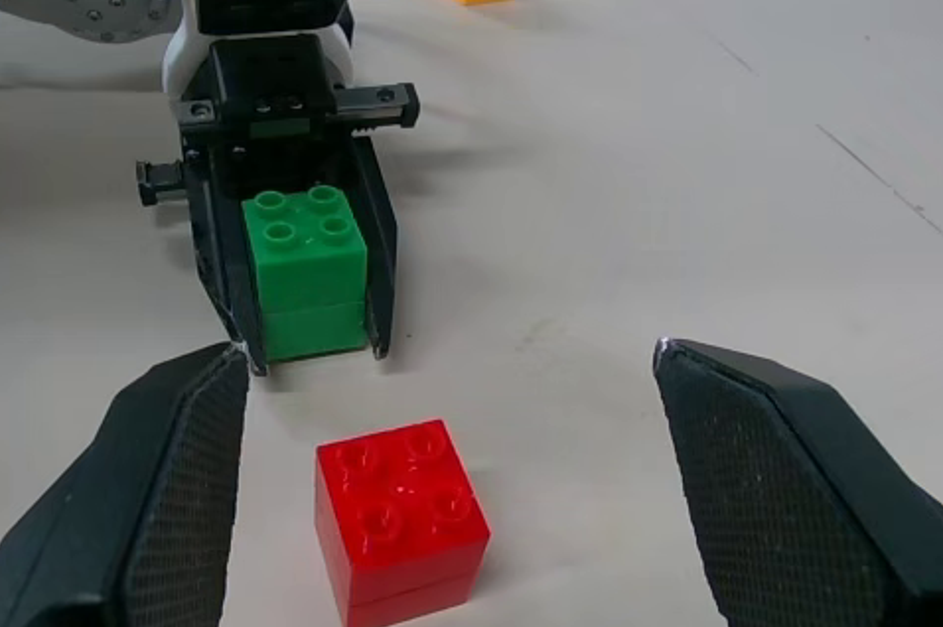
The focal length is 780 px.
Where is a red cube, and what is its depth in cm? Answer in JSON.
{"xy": [401, 521], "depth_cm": 17.1}
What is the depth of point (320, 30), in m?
0.25
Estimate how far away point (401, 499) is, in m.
0.17
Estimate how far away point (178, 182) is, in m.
0.26
